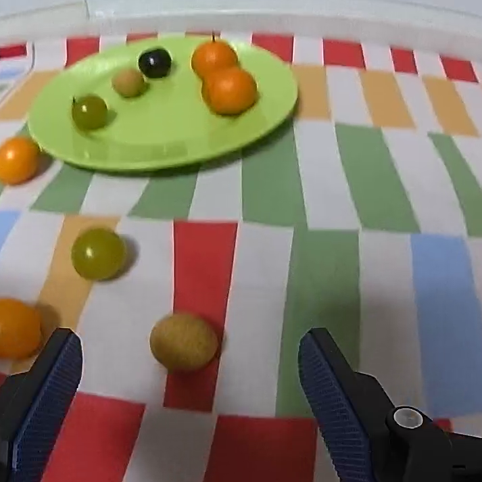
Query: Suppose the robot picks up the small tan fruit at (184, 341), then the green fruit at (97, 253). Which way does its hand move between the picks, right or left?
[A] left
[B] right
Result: A
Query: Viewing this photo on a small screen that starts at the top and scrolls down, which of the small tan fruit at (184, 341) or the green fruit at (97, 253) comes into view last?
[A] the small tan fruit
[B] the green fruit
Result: A
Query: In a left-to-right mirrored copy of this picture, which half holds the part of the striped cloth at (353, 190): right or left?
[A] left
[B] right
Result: A
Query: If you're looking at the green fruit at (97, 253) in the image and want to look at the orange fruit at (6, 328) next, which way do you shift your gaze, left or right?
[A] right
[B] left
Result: B
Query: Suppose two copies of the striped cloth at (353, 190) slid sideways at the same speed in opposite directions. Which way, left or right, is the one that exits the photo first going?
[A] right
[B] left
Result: A
